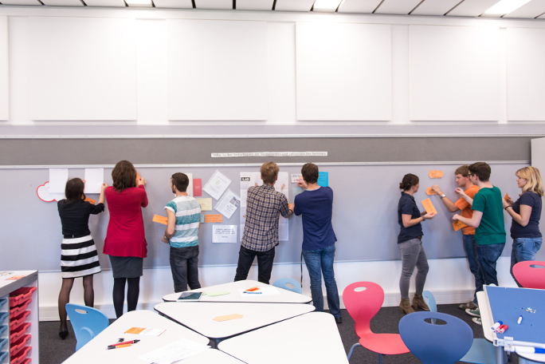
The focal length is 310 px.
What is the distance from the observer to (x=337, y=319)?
10.6ft

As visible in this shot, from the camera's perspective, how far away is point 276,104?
3.62m

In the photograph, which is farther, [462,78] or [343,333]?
[462,78]

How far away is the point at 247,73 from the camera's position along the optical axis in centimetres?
354

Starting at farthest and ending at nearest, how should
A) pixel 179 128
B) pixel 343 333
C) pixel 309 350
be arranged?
pixel 179 128 > pixel 343 333 > pixel 309 350

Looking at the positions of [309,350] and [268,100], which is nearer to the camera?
[309,350]

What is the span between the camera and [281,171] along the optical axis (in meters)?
3.58

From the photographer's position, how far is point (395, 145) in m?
3.70

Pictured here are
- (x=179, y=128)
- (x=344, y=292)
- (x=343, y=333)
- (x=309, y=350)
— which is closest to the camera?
(x=309, y=350)

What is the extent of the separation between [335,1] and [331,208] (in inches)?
91.6

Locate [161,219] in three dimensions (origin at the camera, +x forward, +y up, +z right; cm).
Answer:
(344, -41, -124)

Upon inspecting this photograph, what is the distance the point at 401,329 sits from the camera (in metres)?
1.68

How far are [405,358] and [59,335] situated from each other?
318cm

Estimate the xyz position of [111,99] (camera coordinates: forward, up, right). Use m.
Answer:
(3.44, 0.92, -1.79)

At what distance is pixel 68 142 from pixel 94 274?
1.47m

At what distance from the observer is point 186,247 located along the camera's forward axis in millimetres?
3039

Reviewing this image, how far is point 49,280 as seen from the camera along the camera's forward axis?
341cm

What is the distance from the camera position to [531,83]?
12.6 ft

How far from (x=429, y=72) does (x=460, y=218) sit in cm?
177

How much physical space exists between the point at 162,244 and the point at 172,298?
1453 millimetres

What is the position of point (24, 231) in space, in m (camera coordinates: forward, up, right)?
(3.39, -0.55, -2.72)

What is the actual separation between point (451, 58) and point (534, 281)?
8.80 ft
